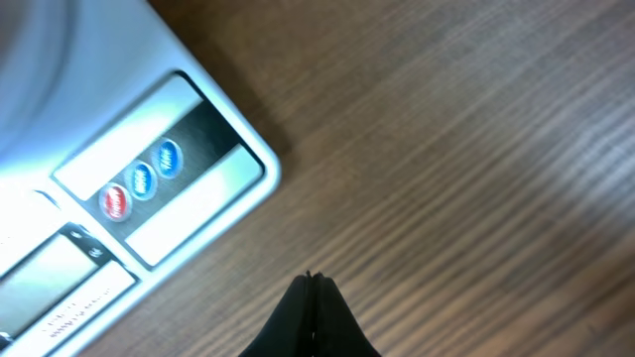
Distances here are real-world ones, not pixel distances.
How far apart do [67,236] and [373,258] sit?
13.4cm

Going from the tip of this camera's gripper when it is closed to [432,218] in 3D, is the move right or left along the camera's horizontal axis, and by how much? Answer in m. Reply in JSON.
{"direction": "right", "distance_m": 0.057}

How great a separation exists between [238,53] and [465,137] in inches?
4.53

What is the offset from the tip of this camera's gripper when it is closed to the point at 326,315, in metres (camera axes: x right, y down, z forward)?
(0.003, -0.004, -0.026)

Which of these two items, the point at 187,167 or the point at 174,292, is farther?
the point at 174,292

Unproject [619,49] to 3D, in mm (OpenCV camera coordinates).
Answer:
(148, -64, 157)

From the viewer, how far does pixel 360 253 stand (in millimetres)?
159

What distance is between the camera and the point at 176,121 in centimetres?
12.8

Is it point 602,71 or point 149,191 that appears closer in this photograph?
point 149,191

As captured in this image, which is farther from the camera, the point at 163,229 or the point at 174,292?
the point at 174,292

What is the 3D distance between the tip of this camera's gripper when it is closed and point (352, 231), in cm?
6.5

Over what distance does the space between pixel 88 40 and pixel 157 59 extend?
0.083 feet

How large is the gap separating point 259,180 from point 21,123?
88 millimetres

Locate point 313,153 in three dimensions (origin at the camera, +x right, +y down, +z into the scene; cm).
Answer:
(-0.3, -1.2, 15.3)

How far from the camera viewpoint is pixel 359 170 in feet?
0.509

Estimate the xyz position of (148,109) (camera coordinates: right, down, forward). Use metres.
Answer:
(-0.067, -0.027, 0.126)

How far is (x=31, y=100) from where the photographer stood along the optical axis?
4.51 inches

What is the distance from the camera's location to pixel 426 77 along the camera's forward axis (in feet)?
0.501

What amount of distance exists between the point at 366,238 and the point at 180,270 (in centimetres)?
9.2

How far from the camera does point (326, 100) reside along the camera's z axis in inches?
5.95

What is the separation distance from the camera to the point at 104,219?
0.131 m

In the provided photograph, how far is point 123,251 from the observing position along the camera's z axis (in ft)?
0.443

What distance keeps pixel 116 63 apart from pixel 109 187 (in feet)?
0.160

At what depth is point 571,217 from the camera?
163 millimetres

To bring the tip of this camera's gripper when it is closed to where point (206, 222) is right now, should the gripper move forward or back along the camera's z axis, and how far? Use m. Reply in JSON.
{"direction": "forward", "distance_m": 0.042}
